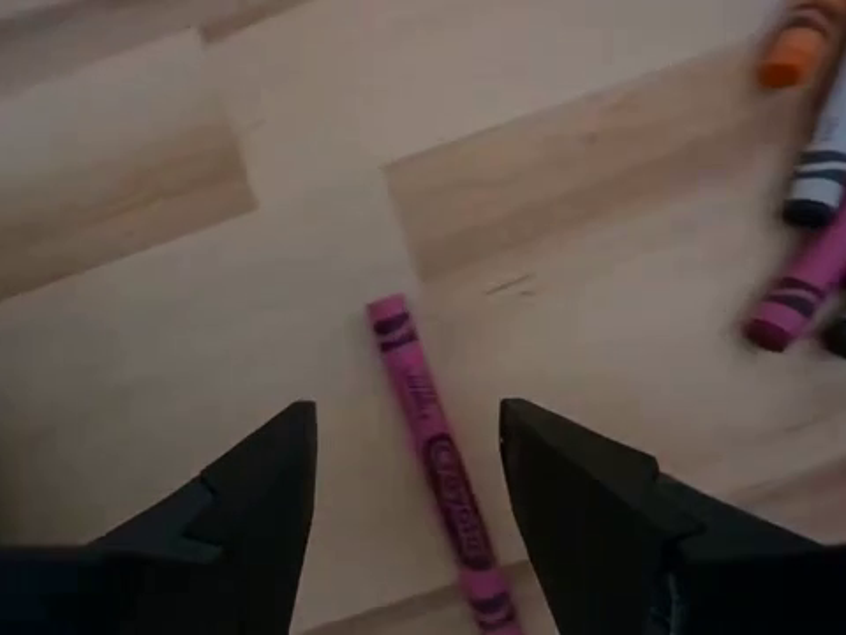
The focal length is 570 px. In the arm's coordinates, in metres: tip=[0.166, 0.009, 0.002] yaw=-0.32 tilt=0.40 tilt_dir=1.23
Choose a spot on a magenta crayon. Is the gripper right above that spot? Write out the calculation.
Magenta crayon: pixel (430, 448)
Going straight down, the gripper lands at: (409, 413)
Error right in the image ~ 0.005 m
Error up in the image ~ -0.008 m
Image right, in the arm's axes = (cos(yaw), sin(yaw)) = (cos(-0.32), sin(-0.32)) = (0.949, -0.315)
Image up, in the arm's axes = (-sin(yaw), cos(yaw)) = (0.315, 0.949)
Move = error right * image right + error up * image up = 0.005 * (0.949, -0.315) + (-0.008) * (0.315, 0.949) = (0.002, -0.009) m
Goal = tip + move = (0.166, 0.009) + (0.002, -0.009) = (0.168, 0.000) m
Distance to move = sqrt(0.002**2 + (-0.009)**2) = 0.009 m
Lined up (within 0.02 m)? 0.009 < 0.02, so yes
